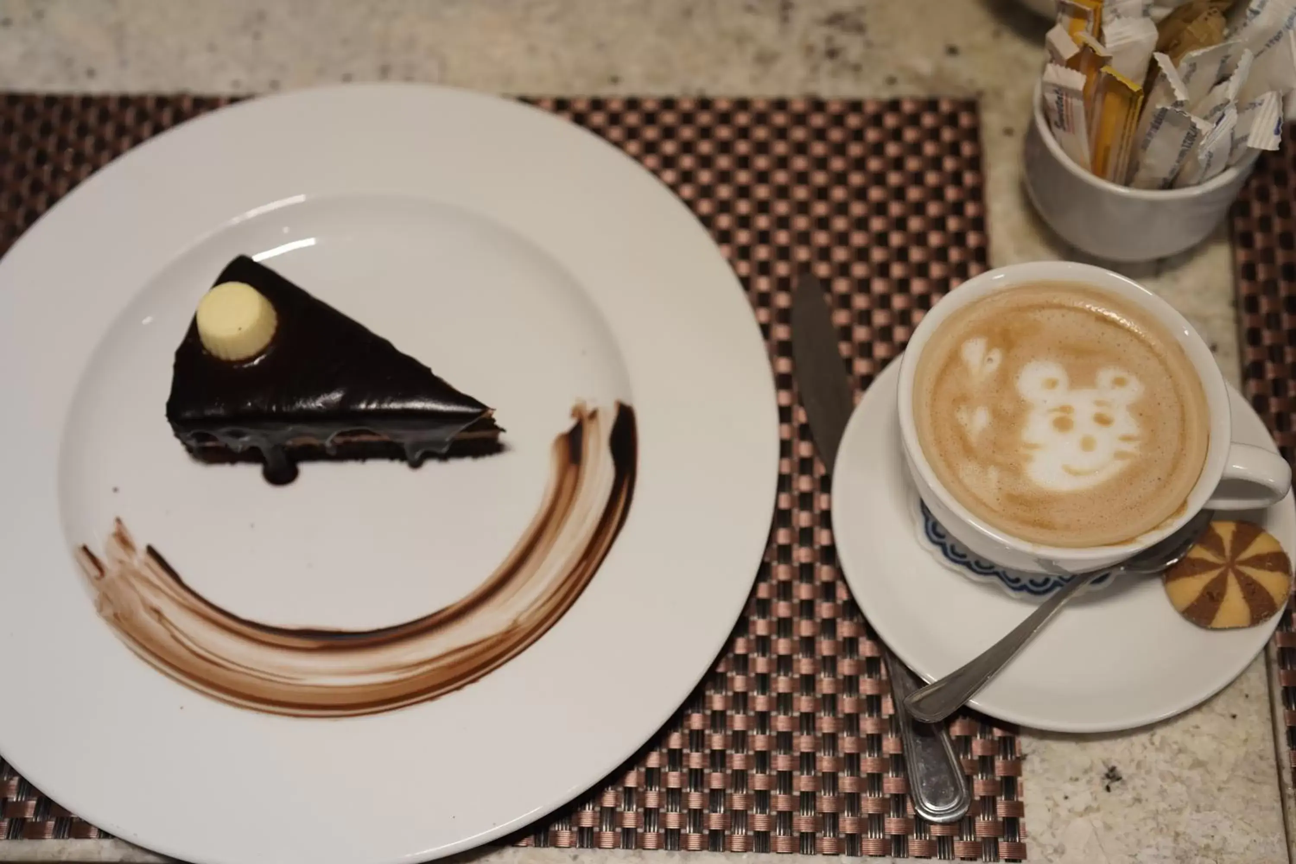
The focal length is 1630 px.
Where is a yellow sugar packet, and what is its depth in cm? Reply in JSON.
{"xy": [1113, 125], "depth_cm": 58.7}
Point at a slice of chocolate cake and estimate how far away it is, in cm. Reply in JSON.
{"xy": [306, 384], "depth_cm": 62.3}
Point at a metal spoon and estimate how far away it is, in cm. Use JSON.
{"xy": [1034, 622], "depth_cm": 56.6}
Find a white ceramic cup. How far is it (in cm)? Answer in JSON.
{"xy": [1119, 205], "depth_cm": 60.0}
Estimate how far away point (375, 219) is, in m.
0.657
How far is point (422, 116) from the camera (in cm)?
65.3
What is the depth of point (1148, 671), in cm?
56.6
